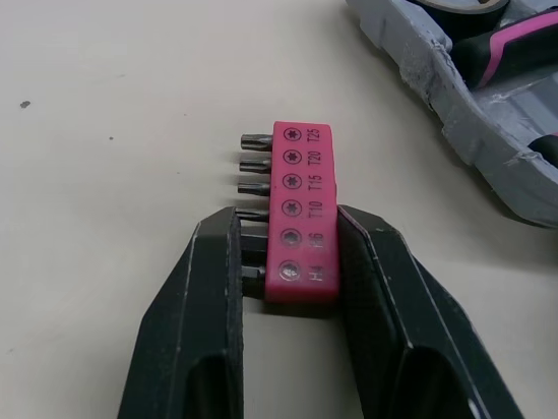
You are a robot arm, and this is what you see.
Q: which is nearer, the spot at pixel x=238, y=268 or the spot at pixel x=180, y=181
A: The spot at pixel x=238, y=268.
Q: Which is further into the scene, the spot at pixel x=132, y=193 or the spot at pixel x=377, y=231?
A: The spot at pixel x=132, y=193.
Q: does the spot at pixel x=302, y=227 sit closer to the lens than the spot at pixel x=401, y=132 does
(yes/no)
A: Yes.
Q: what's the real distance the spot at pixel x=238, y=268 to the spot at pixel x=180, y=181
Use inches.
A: 1.3in.
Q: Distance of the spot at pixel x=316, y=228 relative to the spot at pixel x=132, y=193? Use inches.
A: 1.9in.
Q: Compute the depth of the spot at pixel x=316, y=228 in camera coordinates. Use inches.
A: 3.6in.
